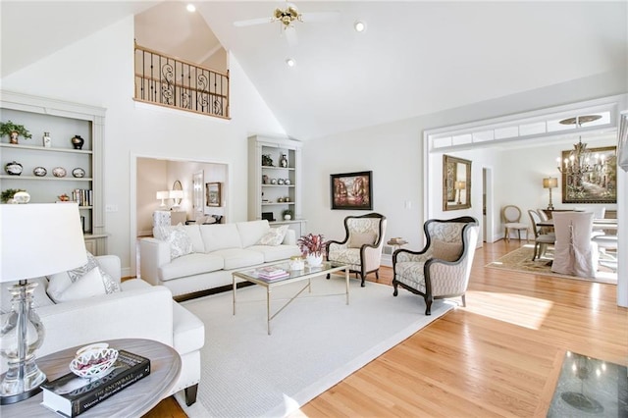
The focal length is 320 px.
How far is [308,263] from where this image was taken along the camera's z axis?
3.88m

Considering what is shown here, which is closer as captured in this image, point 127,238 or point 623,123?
point 623,123

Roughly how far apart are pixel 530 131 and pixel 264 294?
4460 mm

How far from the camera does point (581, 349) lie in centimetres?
268

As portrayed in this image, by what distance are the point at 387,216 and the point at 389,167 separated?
3.11 feet

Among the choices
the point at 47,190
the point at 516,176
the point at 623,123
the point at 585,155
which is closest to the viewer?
the point at 623,123

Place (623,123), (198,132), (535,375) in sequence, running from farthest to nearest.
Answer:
(198,132)
(535,375)
(623,123)

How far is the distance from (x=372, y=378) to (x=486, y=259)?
5.37 m

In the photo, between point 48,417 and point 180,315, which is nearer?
point 48,417

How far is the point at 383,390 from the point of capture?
84.7 inches

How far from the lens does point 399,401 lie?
203cm

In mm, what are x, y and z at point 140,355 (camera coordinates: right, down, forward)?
(-778, 659, 1421)

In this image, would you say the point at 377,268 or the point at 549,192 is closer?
the point at 377,268

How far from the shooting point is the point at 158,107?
558 cm

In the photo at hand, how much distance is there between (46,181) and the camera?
4.66m

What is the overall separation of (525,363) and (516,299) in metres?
1.77

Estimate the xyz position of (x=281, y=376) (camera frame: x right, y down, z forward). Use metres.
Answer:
(-0.24, 1.22, 2.31)

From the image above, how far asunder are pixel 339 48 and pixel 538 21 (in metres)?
2.59

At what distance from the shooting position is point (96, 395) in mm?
1100

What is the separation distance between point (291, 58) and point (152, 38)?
4.07 m

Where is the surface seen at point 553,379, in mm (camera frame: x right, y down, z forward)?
(1717, 1219, 2264)

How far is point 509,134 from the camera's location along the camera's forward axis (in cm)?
479

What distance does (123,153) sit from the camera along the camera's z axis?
204 inches
